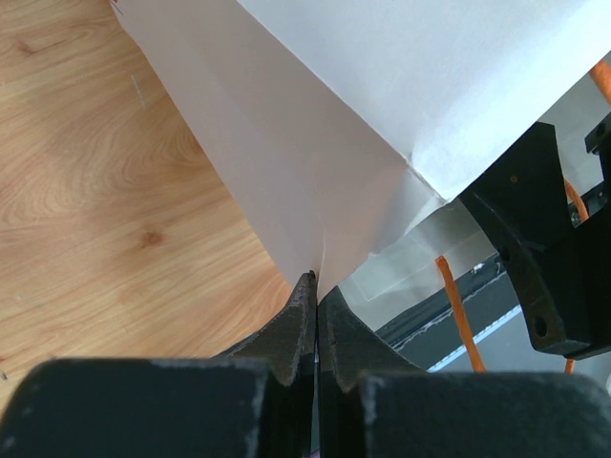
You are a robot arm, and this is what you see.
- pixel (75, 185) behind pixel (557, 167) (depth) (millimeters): 115
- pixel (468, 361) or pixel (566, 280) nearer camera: pixel (566, 280)
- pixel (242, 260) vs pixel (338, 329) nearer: pixel (338, 329)
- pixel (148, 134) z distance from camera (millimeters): 296
